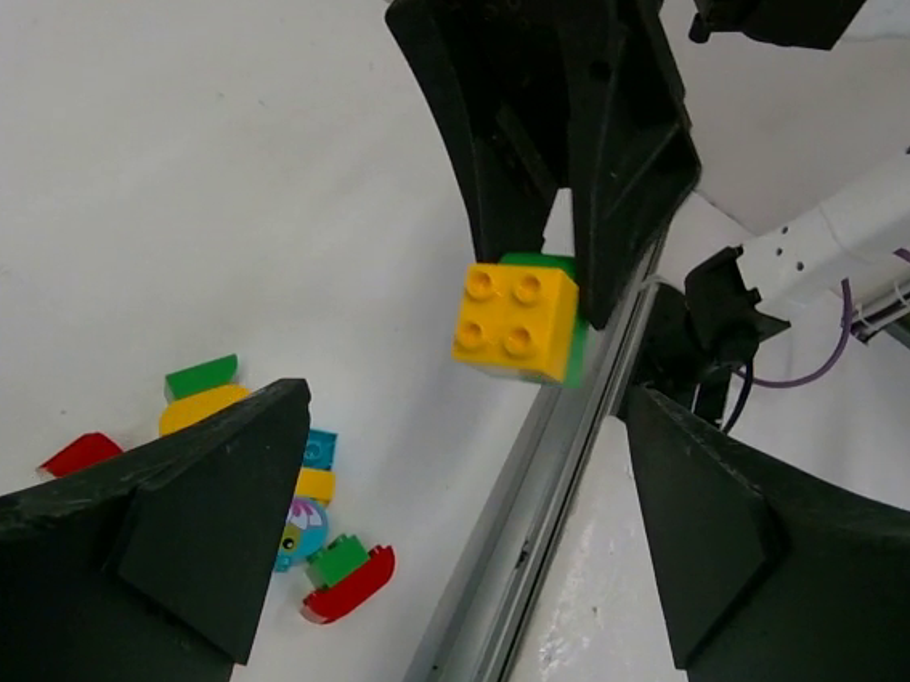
Q1. Is the claim 'the green brick at pixel [206, 376] is not on the right side of the photo' correct?
[1] no [2] yes
A1. [2] yes

Q2. Would sliding the green brick at pixel [206, 376] a little rightward in the image bring it nearer to the yellow brick at pixel [515, 316]?
[1] no [2] yes
A2. [2] yes

Q3. Consider two claims. First: the yellow brick at pixel [515, 316] is farther from the lens than the green brick at pixel [206, 376]. Second: the green brick at pixel [206, 376] is farther from the lens than the yellow brick at pixel [515, 316]. Which one is correct, the second claim or the first claim?
[1] the second claim [2] the first claim
A3. [1] the second claim

Q4. Would `dist(the green brick at pixel [206, 376]) < dist(the yellow brick at pixel [515, 316])` evaluate to true, with dist measured from the camera?
[1] no [2] yes
A4. [1] no

